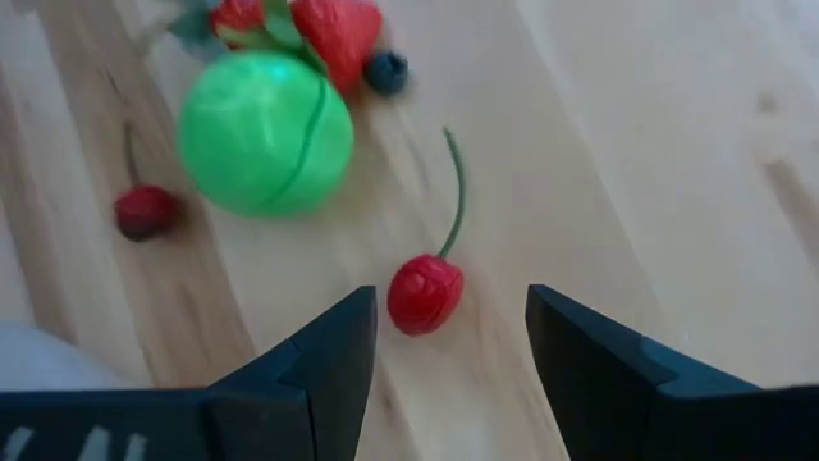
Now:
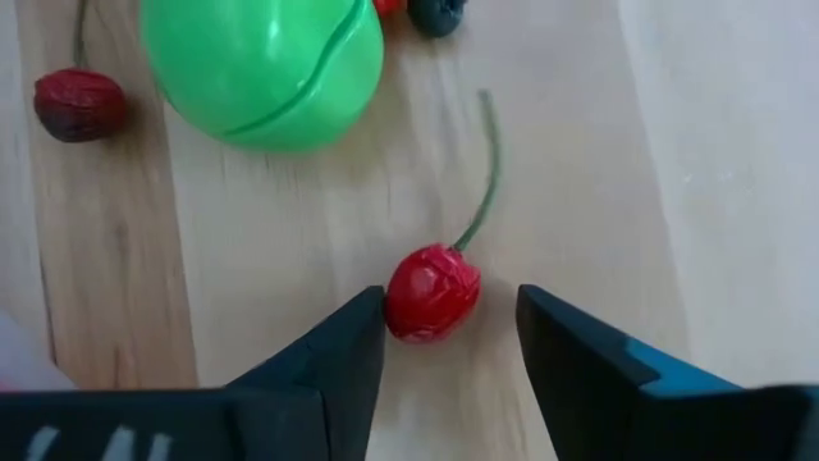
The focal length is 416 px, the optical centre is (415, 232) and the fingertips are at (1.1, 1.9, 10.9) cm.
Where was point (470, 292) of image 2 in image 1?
[451, 289]
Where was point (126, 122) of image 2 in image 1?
[177, 220]
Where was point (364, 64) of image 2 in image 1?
[338, 137]
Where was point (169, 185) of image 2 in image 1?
[218, 258]
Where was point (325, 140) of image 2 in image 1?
[322, 197]
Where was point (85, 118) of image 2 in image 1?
[149, 223]
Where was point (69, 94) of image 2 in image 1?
[136, 209]
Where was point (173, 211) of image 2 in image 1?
[225, 278]
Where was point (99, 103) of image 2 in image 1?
[155, 210]
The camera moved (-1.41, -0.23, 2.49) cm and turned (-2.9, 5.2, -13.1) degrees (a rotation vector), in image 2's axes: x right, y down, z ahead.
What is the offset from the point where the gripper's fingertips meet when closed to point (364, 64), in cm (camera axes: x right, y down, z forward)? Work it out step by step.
In image 1: (338, 137)
Lens distortion: small
Corrected for the turn = (338, 137) rotated by (2.9, -5.2, 13.1) degrees = (324, 93)
Parallax in x = 324 - 364 = -40 px
Pixels from centre = 324 - 415 = -91 px
Depth = (focal length * move right - pixels from centre * move ahead) / parallax = (416 * (-1.41) - (-91) * 2.49) / (-40) = (-586.56 - (-226.59)) / (-40) = -359.97 / (-40) = 9.0 cm
Right of the camera = (x - centre x) * depth / focal length = (364 - 415) * 9.0 / 416 = -1.1 cm
Down from the camera = (y - centre y) * depth / focal length = (64 - 232) * 9.0 / 416 = -3.6 cm
Offset = (right, down, depth) - fingertips = (-1.1, -3.6, 9.0) - (1.1, 1.9, 10.9) = (-2.2, -5.5, -1.9) cm
Would closing now pinch that exact spot? no
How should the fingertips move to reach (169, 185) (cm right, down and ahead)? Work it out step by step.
In image 1: (218, 258)
Lens distortion: small
Corrected for the turn = (218, 258) rotated by (2.9, -5.2, 13.1) degrees = (171, 186)
Parallax in x = 171 - 169 = 2 px, too small to triangulate
Depth by eye ~ 11.7 cm
Right of the camera = (x - centre x) * depth / focal length = (169 - 415) * 11.7 / 416 = -6.9 cm
Down from the camera = (y - centre y) * depth / focal length = (185 - 232) * 11.7 / 416 = -1.3 cm
Offset = (right, down, depth) - fingertips = (-6.9, -1.3, 11.7) - (1.1, 1.9, 10.9) = (-8.0, -3.2, 0.8) cm
Would closing now pinch that exact spot? no
